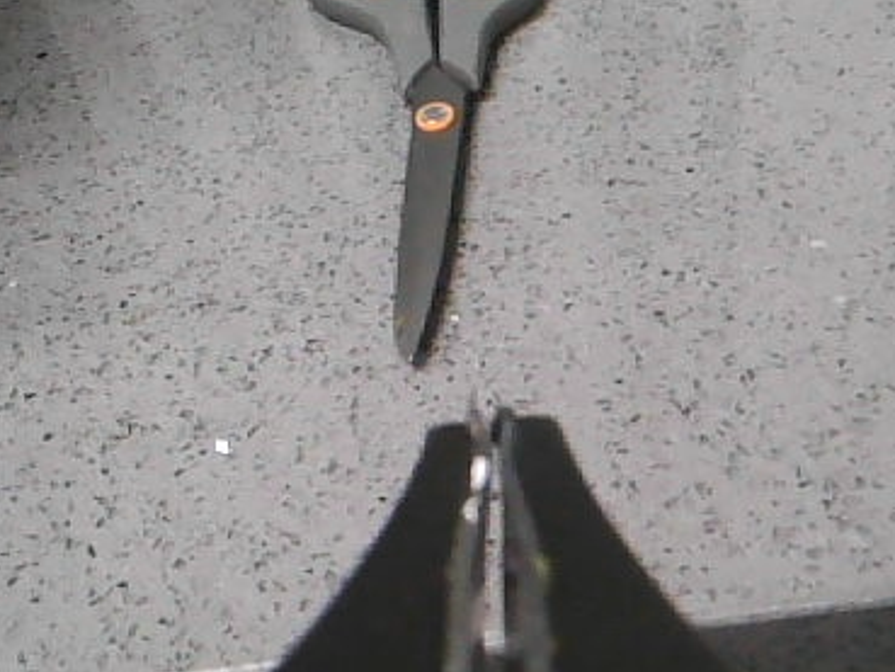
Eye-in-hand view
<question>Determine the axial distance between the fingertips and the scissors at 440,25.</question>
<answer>Estimated 252 mm.</answer>
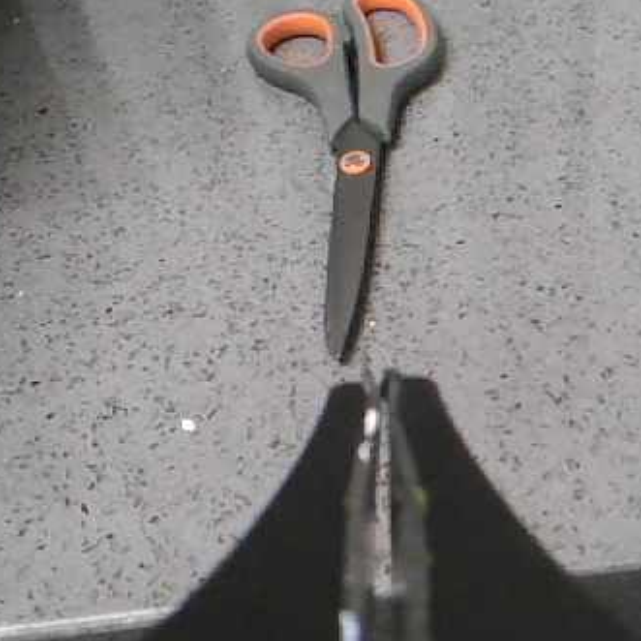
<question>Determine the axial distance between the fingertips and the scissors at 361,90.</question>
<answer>Estimated 249 mm.</answer>
